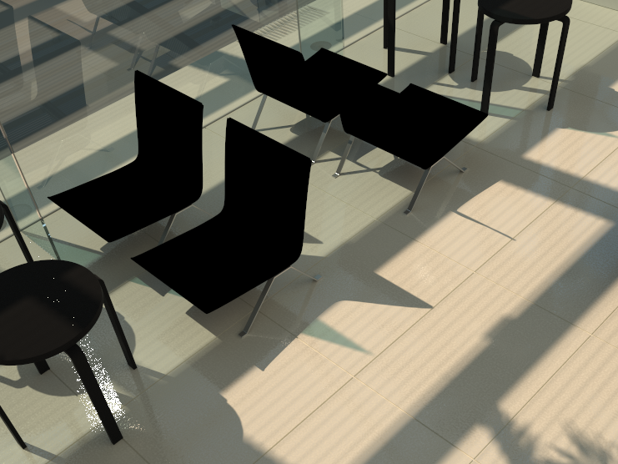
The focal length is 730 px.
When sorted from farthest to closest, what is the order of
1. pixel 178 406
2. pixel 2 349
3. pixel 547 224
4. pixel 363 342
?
pixel 547 224, pixel 363 342, pixel 178 406, pixel 2 349

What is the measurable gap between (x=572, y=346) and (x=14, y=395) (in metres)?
3.19

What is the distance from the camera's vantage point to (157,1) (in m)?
5.37

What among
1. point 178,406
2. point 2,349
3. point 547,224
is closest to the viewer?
point 2,349

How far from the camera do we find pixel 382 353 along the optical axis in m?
4.13

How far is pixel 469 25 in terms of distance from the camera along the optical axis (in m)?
7.18

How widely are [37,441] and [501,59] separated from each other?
4.97 meters

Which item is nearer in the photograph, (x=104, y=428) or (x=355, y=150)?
(x=104, y=428)

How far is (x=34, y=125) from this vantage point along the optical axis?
16.5ft

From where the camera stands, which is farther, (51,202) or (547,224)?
(51,202)

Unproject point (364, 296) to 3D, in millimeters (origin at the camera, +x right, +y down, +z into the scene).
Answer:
(341, 402, 4496)

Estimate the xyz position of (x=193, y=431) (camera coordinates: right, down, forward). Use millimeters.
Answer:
(-623, 1065, 3792)

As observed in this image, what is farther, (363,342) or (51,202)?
(51,202)

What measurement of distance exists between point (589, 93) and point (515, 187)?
4.75 feet

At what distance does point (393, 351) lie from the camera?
13.6 feet

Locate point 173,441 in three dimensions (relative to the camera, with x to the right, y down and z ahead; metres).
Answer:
(-0.72, 1.10, 3.75)

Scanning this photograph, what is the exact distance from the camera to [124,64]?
5.37 metres

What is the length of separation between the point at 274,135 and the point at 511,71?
2150 mm

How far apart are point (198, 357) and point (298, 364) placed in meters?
0.59

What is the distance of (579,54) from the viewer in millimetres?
6612

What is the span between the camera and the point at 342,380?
3993 mm

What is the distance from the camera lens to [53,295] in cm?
356

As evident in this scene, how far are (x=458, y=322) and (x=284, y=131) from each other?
95.5 inches
